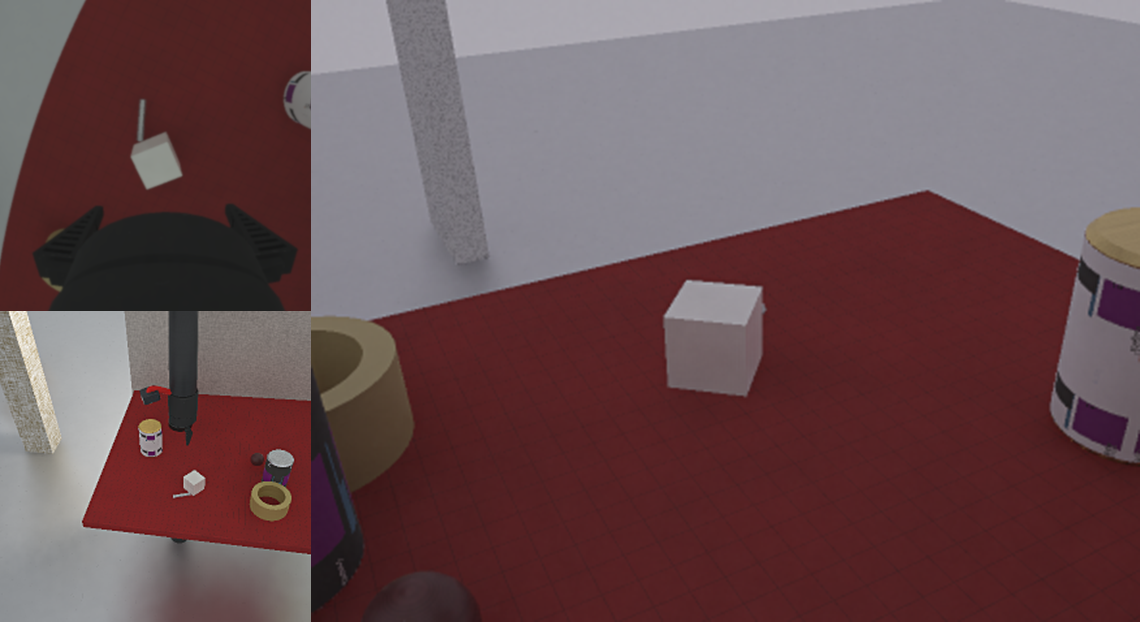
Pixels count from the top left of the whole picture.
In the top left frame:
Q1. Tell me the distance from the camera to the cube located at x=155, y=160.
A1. 31.6 centimeters

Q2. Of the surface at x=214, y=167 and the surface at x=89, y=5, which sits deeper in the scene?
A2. the surface at x=214, y=167

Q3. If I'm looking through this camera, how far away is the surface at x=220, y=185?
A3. 37.8 centimeters

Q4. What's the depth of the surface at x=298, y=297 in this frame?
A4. 47.1 centimeters

